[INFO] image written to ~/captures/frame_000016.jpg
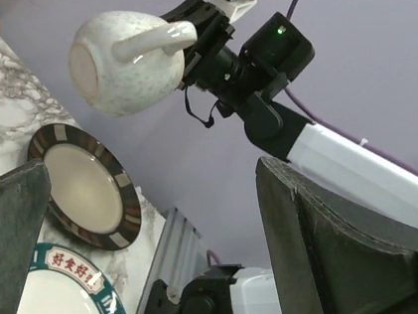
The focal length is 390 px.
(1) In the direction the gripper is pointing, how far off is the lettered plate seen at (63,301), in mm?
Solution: 41 millimeters
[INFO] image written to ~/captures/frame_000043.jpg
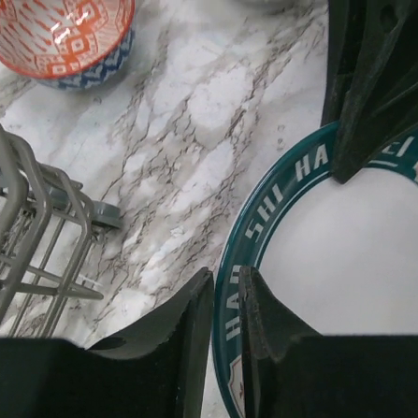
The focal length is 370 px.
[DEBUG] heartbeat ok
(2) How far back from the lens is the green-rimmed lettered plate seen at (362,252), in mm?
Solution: 203 millimeters
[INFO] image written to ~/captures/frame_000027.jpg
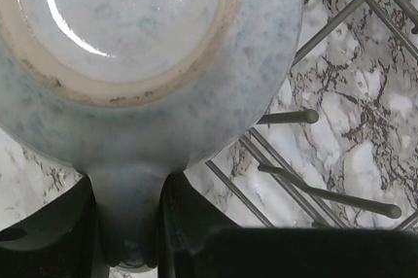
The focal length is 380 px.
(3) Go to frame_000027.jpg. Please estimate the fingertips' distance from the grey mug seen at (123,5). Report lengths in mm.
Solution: 72 millimeters
